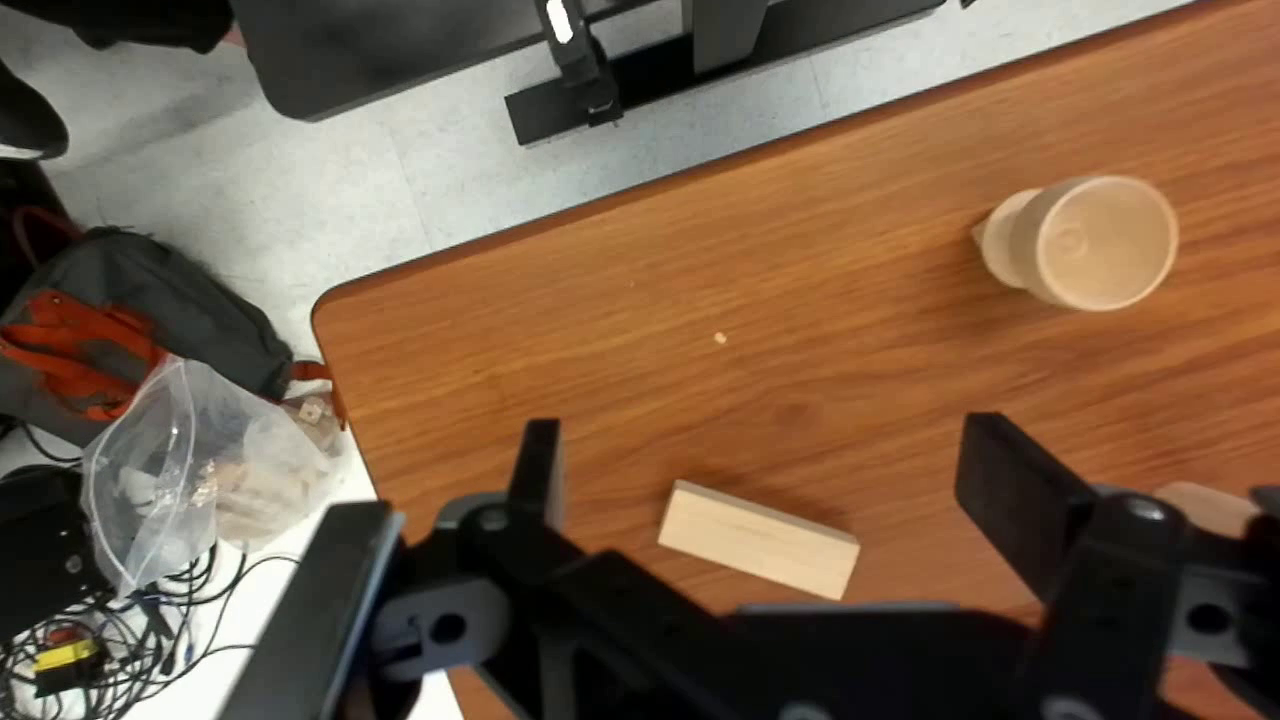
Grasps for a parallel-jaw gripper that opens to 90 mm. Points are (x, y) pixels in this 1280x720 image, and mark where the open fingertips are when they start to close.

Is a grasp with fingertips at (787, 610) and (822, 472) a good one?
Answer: Yes

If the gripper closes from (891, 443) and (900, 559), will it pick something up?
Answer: No

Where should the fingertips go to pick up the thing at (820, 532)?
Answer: [[737, 573], [770, 482]]

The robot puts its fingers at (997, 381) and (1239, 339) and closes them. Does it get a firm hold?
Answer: No

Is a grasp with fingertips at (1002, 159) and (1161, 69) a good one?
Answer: No

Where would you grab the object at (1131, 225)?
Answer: [[1044, 328], [1090, 147]]

